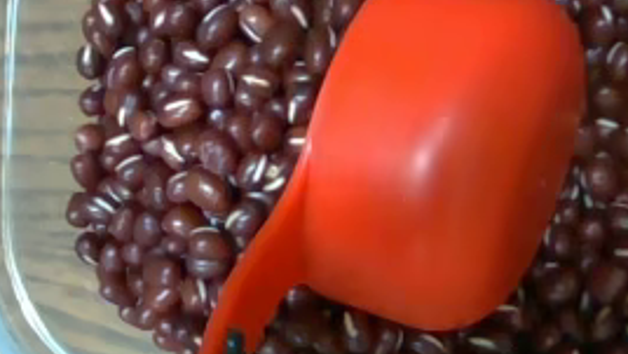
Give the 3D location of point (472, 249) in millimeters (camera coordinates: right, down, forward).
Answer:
(22, 10, 111)

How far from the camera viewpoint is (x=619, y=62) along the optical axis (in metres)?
0.139

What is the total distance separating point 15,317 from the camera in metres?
0.200

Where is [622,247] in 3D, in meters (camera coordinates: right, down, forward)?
(0.052, 0.012, 0.137)

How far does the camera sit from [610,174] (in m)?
0.137

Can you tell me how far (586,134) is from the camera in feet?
0.456

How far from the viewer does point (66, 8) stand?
196 millimetres

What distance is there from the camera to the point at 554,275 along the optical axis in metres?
0.137

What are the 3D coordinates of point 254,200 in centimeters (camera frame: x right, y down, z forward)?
(-1.1, 0.4, 13.9)

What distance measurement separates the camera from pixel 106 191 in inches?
5.79

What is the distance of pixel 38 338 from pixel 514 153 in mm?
145

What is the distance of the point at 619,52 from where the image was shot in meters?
0.139

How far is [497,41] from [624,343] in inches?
2.45

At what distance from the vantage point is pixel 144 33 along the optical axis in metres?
0.148
